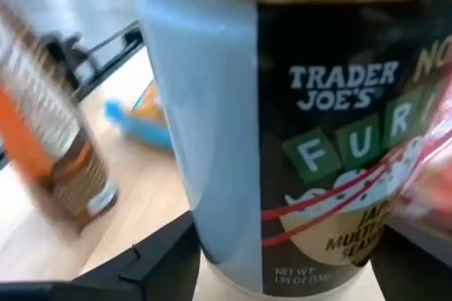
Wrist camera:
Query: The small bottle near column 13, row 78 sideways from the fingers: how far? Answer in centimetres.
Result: left 9.6
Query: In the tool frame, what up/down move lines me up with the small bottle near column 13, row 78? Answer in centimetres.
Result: up 4.9
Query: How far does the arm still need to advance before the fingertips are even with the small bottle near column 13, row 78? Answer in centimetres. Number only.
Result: 1.6
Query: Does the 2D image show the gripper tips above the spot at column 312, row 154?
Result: no
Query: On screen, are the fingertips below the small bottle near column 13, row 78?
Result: yes
